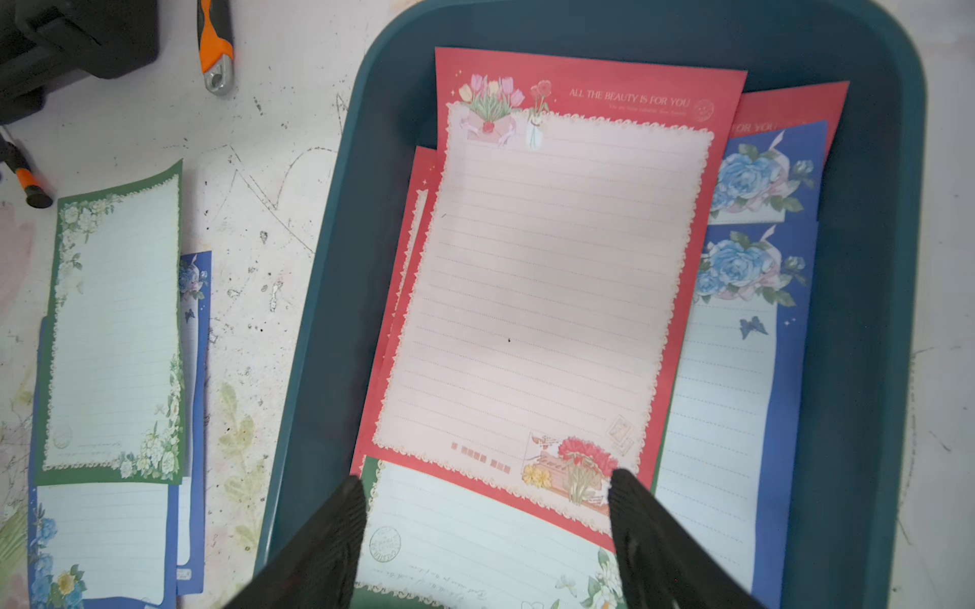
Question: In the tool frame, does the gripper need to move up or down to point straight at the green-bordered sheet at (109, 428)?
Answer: down

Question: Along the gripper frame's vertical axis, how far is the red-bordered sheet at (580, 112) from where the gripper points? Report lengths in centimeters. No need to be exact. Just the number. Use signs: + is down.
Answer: -9

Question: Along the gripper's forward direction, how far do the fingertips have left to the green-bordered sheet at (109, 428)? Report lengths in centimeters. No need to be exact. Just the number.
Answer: 15

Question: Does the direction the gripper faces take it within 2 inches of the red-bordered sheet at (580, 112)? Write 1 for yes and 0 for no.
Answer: 0

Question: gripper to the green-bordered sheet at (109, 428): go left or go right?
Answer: left

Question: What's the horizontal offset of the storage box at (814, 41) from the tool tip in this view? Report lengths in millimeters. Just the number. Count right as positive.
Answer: 144

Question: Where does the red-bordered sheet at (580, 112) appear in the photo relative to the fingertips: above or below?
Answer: above

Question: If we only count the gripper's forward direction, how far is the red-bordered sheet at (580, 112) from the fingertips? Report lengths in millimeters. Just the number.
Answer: 166

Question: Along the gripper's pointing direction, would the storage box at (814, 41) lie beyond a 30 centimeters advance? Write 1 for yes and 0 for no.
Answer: 0

